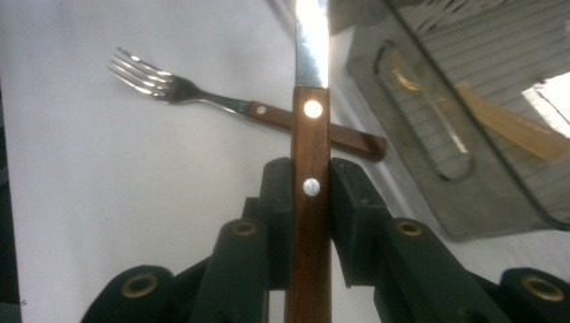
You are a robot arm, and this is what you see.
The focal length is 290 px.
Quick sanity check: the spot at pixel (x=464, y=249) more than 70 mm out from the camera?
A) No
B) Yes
B) Yes
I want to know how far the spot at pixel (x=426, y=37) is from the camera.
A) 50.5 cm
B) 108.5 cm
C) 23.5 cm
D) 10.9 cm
C) 23.5 cm
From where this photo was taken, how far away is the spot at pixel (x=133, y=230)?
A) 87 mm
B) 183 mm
B) 183 mm
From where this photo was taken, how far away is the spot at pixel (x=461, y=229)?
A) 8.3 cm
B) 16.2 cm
B) 16.2 cm
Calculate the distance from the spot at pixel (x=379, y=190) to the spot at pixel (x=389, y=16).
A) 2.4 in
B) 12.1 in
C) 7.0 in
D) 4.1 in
D) 4.1 in
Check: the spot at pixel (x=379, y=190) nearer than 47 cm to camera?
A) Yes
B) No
A) Yes
